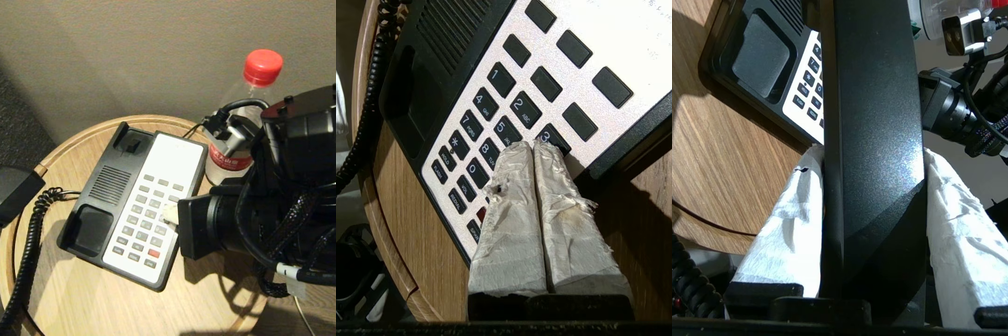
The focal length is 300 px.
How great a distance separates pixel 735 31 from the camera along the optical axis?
0.741ft

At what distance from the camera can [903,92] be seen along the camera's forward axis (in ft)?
0.329

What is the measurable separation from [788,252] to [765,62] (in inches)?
8.32

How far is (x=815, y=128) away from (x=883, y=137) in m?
0.207

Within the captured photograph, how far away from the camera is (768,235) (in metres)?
0.074

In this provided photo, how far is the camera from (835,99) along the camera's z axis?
0.098 metres

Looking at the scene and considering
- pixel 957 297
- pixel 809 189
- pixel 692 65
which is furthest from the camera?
pixel 692 65

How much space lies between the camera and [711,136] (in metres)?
0.244

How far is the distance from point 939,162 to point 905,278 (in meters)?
0.038

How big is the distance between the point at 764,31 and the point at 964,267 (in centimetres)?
23.7

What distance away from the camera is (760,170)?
0.938 ft

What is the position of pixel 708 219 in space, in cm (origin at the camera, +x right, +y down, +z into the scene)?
(-10.3, 4.0, 23.9)

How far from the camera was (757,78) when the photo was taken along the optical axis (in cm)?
24.4

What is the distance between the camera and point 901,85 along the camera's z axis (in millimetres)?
101

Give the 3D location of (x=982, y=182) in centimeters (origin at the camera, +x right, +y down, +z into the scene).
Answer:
(44.7, 4.6, 94.1)

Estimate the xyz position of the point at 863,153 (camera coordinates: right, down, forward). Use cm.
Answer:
(0.8, -0.4, 9.5)

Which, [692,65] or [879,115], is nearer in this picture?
[879,115]

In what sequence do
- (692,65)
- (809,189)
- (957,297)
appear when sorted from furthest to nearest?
(692,65)
(809,189)
(957,297)

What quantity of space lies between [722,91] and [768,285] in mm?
218

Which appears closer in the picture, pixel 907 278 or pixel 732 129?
pixel 907 278

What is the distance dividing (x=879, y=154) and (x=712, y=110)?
19.0 centimetres

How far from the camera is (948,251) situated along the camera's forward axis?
0.073 metres

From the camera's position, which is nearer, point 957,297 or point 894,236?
point 957,297
